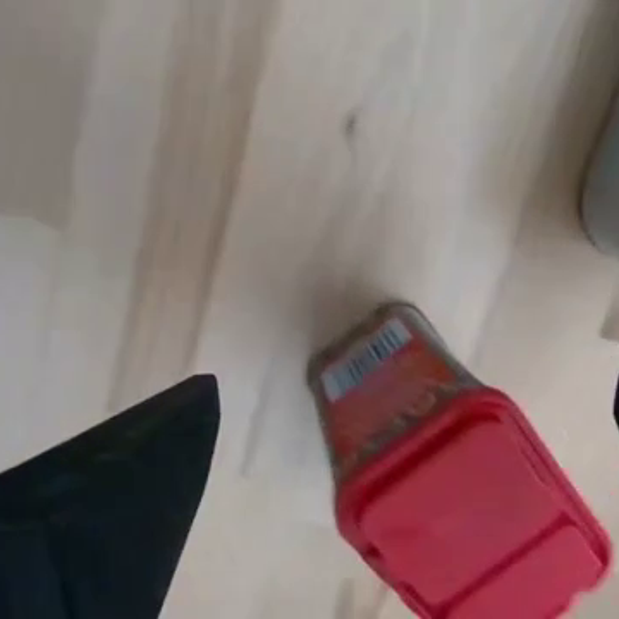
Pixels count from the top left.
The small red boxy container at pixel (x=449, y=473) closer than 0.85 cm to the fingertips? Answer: Nope
